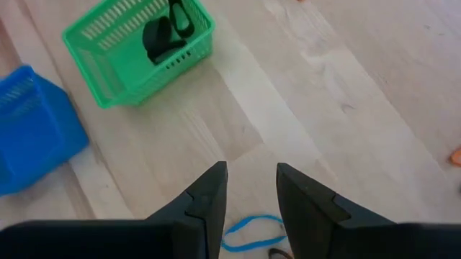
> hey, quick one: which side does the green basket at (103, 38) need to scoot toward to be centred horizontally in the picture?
right
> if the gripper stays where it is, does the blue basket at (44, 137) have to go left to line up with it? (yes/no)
no
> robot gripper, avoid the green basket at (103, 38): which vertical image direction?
down
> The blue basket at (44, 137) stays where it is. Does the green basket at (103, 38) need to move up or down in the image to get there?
down
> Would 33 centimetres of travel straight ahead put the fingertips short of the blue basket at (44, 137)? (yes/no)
no
